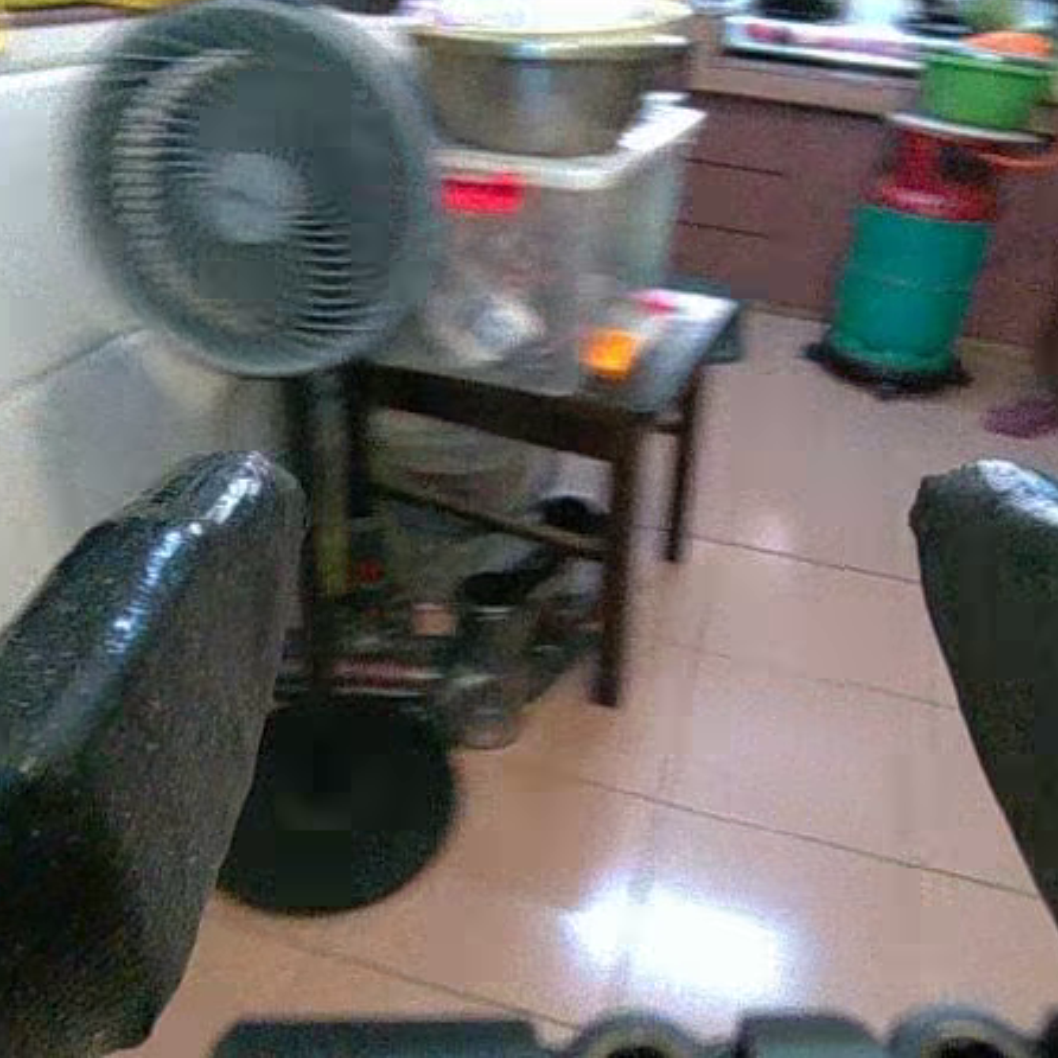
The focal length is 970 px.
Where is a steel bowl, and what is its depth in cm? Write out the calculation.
Location: (534, 96)
Endpoints: (546, 155), (550, 37)
Size in pixels = sqrt((550 - 546)^2 + (155 - 37)^2) = 118 px
Real size: about 10.8 cm
Distance from the camera = focal length * real size / size in pixels = 970 * 10.8 / 118 = 88.8 cm
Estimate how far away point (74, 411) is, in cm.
82.8
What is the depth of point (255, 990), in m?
0.856
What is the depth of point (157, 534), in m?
0.076
